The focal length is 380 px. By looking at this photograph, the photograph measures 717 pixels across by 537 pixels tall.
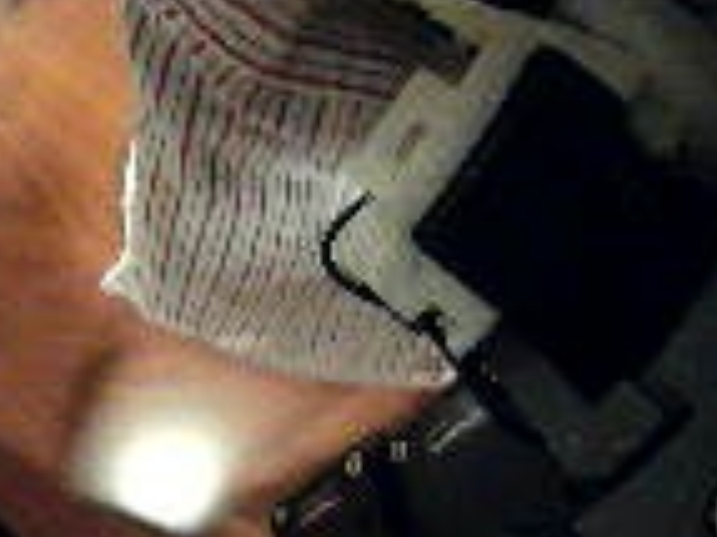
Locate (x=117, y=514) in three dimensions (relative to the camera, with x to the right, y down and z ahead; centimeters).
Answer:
(-13.3, 15.9, 18.0)

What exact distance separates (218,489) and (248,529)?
0.107 ft

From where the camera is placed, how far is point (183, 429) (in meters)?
0.186

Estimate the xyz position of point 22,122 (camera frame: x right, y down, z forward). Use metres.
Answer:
(-0.201, -0.086, 0.158)

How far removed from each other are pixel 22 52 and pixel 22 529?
1.108 ft

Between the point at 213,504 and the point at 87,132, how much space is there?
0.229 meters

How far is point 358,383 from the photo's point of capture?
201 millimetres

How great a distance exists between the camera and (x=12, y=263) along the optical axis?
16.2 cm

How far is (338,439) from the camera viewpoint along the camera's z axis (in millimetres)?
201

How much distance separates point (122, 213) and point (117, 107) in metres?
0.063

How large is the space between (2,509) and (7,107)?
0.931ft

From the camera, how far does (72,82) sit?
16.4 centimetres

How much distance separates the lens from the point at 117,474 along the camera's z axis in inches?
7.06

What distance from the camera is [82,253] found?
17.1 centimetres

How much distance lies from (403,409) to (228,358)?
0.097 metres

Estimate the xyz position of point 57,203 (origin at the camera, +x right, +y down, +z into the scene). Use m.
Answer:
(-0.168, -0.033, 0.166)

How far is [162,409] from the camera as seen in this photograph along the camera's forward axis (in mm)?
183

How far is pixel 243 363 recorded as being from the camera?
19.0 cm
